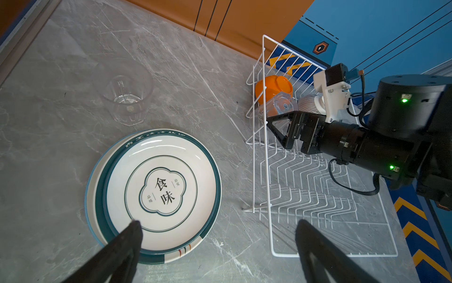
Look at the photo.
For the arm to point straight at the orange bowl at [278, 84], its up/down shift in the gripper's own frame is two centimetres up.
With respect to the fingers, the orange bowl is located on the right.
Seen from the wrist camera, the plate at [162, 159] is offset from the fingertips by ten centimetres to the left.
